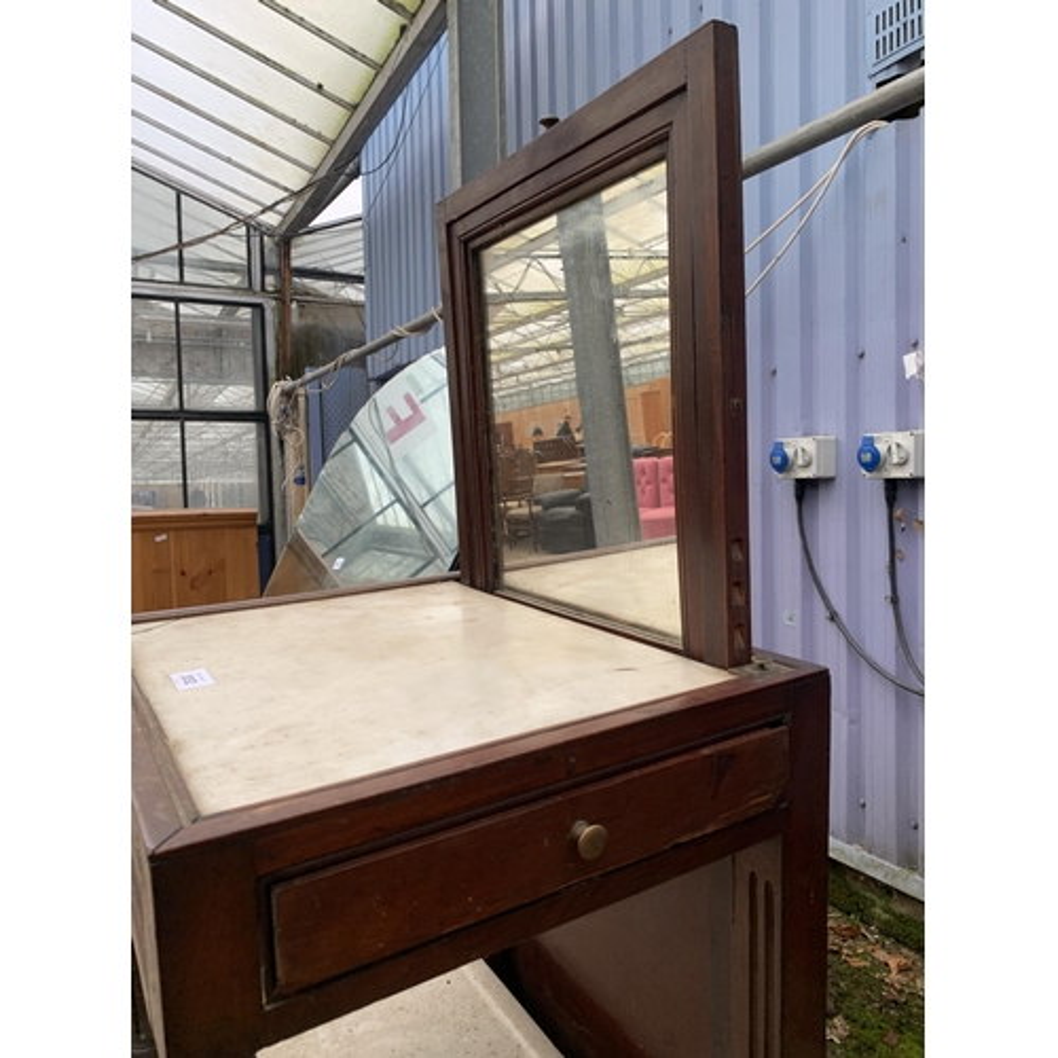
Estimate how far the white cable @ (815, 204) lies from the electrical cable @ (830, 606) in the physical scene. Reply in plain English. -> The direct distance between the electrical cable @ (830, 606) and the white cable @ (815, 204) works out to 0.7 meters.
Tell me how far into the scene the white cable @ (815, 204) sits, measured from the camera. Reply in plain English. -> In this image, the depth of the white cable @ (815, 204) is roughly 1.9 meters.
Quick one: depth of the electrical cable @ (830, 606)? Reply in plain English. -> The camera's distance to the electrical cable @ (830, 606) comes out to 1.9 meters.
